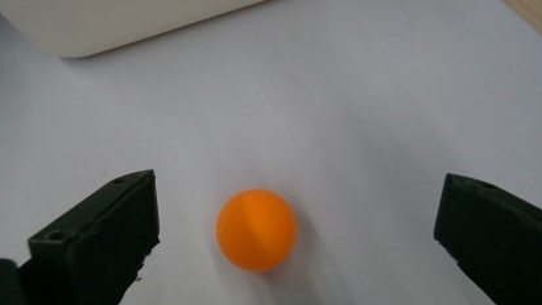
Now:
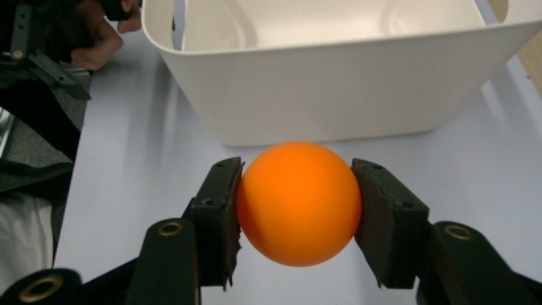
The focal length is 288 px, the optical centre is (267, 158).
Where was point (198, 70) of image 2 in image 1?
out of view
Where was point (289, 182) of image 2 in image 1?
moved
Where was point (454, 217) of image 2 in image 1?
[375, 58]
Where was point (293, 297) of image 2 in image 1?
[207, 209]
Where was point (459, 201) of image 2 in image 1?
[375, 41]
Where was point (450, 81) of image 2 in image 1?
out of view
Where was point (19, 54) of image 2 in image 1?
out of view
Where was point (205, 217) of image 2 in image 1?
on the gripper
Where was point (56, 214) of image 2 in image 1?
out of view
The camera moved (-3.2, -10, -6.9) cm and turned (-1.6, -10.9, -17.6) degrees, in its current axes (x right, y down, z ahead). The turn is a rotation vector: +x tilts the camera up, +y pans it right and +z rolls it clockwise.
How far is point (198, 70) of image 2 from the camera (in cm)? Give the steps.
Match in image 1: out of view, so can't triangulate
Depth by eye ≈ 17.9 cm
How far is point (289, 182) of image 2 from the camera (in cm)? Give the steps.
Match in image 1: it moved, so can't triangulate
Depth by eye ≈ 7.0 cm
